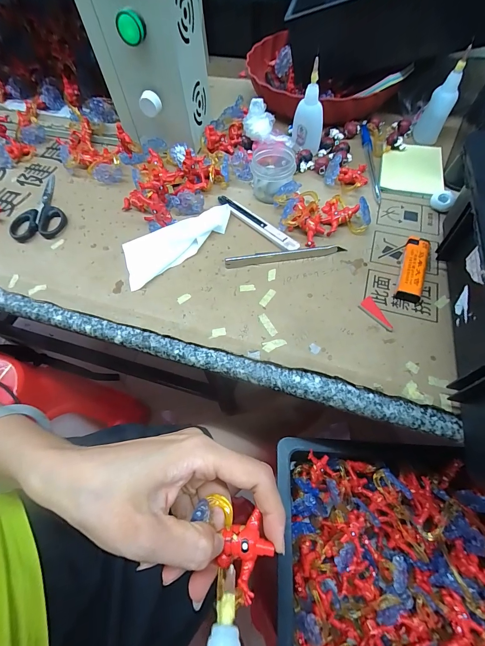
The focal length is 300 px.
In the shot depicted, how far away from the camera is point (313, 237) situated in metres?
0.35

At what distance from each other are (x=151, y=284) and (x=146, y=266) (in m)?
0.03

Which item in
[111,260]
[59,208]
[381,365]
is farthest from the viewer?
[59,208]

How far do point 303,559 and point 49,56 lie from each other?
855 millimetres

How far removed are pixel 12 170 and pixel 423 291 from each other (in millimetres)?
596

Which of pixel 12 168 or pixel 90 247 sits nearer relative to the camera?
pixel 90 247

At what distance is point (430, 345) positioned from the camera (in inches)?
10.79

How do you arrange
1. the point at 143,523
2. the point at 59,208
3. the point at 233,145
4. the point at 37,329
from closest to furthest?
the point at 143,523, the point at 59,208, the point at 233,145, the point at 37,329

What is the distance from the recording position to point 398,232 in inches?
13.73

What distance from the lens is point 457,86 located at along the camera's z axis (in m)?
0.38

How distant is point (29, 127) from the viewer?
0.47 metres

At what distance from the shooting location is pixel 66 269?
34.4 cm

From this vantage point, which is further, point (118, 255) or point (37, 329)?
point (37, 329)

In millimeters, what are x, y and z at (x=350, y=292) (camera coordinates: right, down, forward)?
(112, -32, 307)

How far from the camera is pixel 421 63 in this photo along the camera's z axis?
41.4 cm

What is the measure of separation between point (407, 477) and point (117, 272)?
1.428 feet

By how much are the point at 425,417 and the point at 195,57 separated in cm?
49.1

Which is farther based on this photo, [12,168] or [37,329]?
[37,329]

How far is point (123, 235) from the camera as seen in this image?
36.8 cm

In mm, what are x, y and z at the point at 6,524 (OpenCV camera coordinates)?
(-212, 182, 265)

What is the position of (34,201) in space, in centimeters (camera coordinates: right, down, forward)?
(-28.9, -16.8, 40.9)

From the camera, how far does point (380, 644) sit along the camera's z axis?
32.8 cm

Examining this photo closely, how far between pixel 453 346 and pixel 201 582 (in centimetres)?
27.2
